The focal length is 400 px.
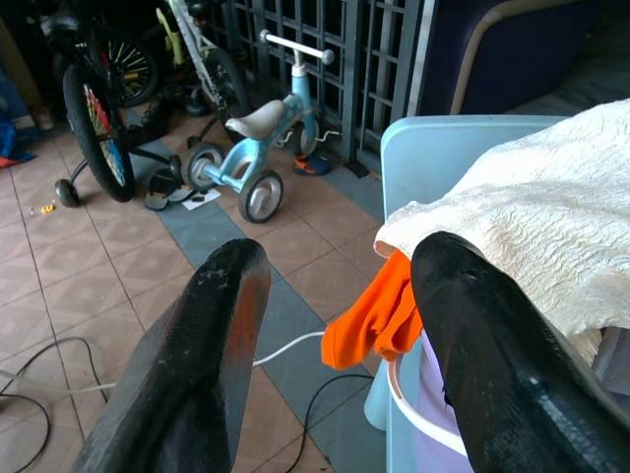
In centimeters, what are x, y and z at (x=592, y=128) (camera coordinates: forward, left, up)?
(28.3, -19.5, 7.7)

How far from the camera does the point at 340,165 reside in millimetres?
1450

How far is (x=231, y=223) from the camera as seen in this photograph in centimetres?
125.3

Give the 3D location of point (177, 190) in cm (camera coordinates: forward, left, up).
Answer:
(134.3, 47.8, 15.4)

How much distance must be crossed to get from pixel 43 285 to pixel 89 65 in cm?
70.1

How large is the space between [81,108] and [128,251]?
413mm

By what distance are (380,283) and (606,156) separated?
0.188 metres

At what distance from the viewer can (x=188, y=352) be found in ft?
0.197

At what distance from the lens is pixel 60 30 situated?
1191 mm

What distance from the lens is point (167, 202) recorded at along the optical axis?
1.321 m

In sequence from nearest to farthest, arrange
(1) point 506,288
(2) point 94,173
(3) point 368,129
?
(1) point 506,288
(2) point 94,173
(3) point 368,129

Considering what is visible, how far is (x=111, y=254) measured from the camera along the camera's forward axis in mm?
1170

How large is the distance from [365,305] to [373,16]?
3.510 feet

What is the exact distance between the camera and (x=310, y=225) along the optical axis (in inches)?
48.67

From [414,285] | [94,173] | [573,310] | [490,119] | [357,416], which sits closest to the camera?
[414,285]

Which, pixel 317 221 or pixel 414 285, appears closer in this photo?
pixel 414 285

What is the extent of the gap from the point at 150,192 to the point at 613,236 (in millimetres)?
1346

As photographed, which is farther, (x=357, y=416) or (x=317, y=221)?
(x=317, y=221)

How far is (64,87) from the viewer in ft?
3.586

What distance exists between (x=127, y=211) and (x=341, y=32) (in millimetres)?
901

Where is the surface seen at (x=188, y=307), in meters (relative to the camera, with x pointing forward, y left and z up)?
(0.067, 0.022, -0.012)

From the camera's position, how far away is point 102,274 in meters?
1.120

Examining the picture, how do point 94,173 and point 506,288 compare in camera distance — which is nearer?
point 506,288
